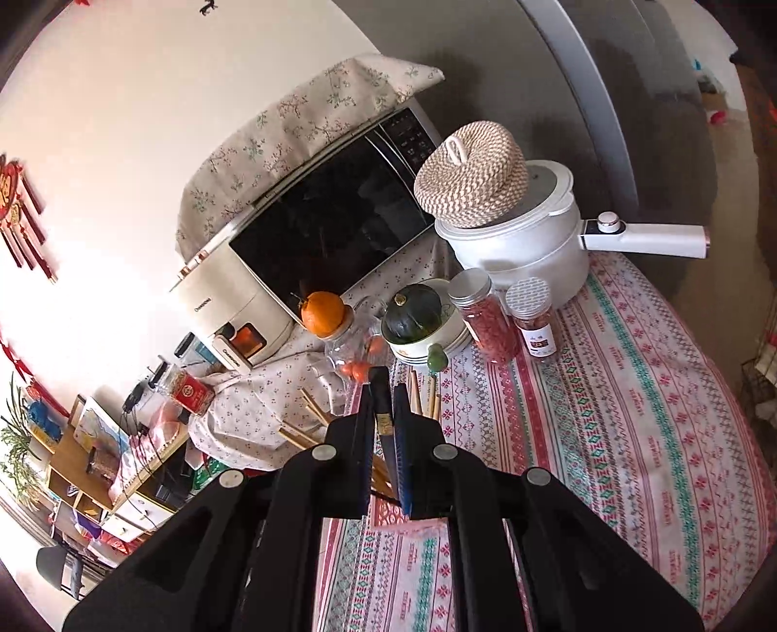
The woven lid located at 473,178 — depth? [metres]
It's about 0.328 metres away.
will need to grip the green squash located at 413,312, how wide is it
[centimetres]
My estimate is 10.6 centimetres.
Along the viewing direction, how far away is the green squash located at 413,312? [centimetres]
I'd estimate 50.0 centimetres.
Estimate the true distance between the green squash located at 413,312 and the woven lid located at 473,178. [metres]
About 0.244 metres apart.
